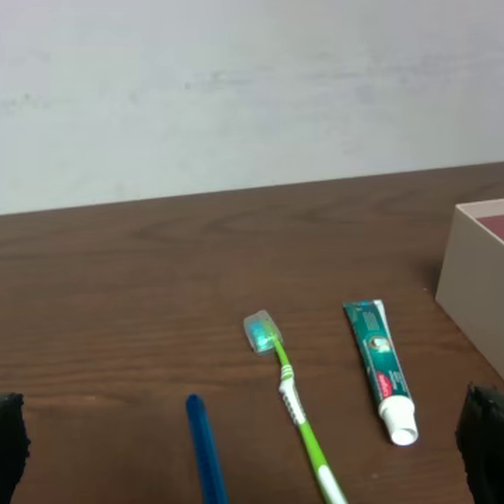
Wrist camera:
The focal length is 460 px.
Query: With the gripper opened to 2 inches, will the small toothpaste tube fit between the fingers?
Result: Yes
Query: So how far away from us is the green toothbrush in this picture, in inches?
Result: 14.3
